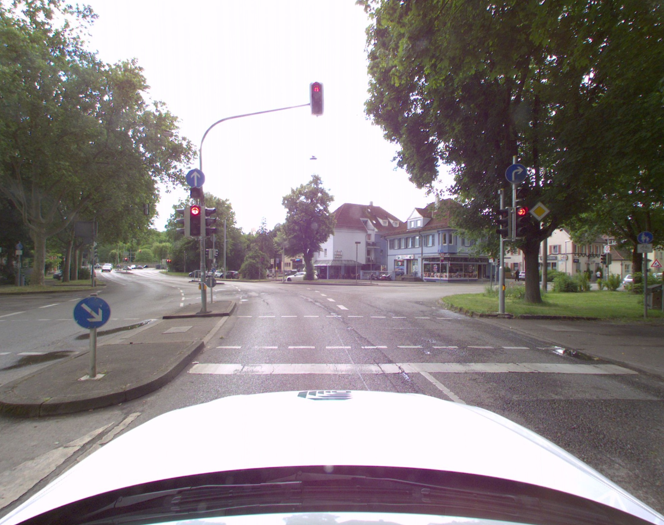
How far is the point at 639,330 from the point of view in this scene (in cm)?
882

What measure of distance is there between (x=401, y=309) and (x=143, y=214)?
106 ft

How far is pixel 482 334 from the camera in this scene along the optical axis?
26.0ft

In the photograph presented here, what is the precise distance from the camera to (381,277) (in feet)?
161

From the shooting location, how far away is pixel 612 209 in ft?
71.9

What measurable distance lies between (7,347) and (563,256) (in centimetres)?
6227

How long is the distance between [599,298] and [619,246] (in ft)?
24.7

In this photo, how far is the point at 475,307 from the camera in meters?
12.3

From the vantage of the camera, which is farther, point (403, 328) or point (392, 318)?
point (392, 318)

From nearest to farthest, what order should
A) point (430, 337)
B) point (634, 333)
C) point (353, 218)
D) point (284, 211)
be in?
point (430, 337), point (634, 333), point (284, 211), point (353, 218)

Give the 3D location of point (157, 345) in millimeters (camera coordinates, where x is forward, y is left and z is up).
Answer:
(5822, 3181, -1478)

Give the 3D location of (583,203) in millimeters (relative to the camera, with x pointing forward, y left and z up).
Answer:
(14541, -10769, 2467)

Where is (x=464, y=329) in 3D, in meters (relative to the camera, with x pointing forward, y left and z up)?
(8.43, -3.34, -1.67)

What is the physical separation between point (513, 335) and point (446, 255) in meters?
37.9

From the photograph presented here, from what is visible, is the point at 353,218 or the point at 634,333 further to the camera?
the point at 353,218

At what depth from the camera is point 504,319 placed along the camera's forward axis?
1000 cm

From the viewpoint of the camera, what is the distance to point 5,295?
18.7 m

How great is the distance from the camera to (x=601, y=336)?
25.8 feet

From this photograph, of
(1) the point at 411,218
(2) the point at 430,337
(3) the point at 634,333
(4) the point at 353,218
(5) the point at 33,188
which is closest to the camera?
(2) the point at 430,337

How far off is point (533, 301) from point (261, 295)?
522 inches

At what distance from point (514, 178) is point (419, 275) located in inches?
1536

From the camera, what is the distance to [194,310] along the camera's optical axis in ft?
36.1
